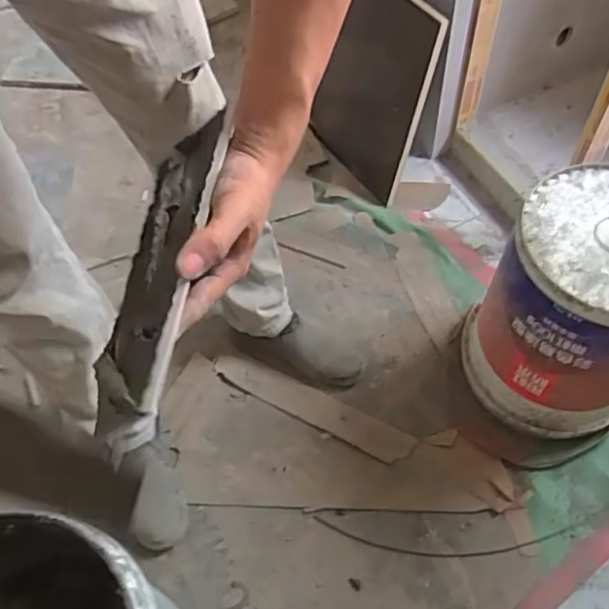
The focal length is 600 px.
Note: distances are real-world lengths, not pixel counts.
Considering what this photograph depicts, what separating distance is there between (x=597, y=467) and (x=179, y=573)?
71.9 centimetres

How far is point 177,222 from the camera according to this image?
50.7cm

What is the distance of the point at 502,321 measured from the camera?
0.896 meters

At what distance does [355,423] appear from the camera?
1.044 metres

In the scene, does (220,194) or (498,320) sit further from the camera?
(498,320)

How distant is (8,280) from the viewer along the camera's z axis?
687mm

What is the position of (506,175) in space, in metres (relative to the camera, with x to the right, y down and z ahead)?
(0.436, -0.273, 1.276)

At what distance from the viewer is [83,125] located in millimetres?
1520

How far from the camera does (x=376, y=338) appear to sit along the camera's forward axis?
1.163 m

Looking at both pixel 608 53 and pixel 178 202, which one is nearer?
pixel 178 202

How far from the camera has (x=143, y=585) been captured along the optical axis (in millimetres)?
624

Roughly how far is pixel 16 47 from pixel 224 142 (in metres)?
1.464

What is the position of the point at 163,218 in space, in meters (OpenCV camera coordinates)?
(-0.113, -0.069, 0.511)

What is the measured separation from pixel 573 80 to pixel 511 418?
0.831 metres

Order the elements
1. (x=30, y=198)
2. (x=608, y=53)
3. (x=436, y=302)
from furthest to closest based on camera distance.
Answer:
(x=608, y=53) > (x=436, y=302) > (x=30, y=198)

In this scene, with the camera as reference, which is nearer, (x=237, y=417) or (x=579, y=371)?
(x=579, y=371)

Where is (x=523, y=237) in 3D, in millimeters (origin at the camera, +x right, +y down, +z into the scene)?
(303, -90, 809)

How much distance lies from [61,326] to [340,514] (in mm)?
519

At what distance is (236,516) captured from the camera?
0.979 m

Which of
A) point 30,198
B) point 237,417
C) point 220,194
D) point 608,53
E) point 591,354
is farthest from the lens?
point 608,53

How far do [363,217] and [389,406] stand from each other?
0.441 metres

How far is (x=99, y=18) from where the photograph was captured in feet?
2.094

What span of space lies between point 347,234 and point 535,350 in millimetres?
546
